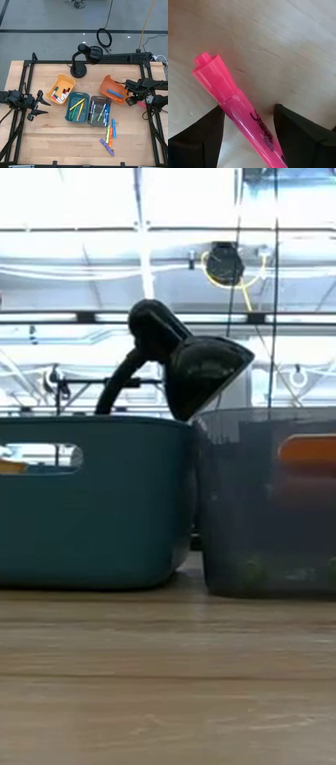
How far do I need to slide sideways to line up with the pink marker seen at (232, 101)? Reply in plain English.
Estimate: 1.1 centimetres to the left.
